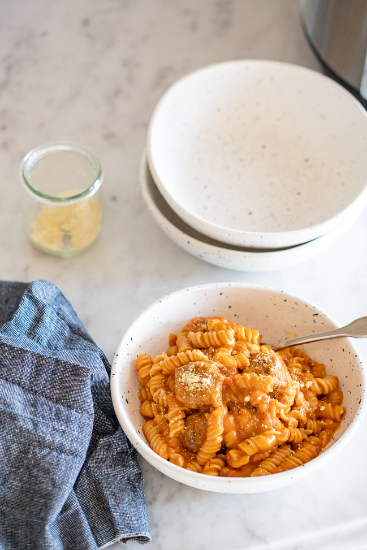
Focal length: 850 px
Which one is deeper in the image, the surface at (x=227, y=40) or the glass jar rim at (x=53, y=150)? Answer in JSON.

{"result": "surface at (x=227, y=40)"}

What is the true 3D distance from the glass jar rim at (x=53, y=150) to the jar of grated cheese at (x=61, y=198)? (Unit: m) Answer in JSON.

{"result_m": 0.078}

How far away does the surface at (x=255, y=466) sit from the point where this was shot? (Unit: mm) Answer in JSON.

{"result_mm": 563}

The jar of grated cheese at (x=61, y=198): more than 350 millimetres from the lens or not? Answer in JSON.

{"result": true}

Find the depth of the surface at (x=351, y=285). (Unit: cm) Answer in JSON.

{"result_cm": 69.5}

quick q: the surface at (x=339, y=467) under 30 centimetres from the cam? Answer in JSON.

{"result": false}

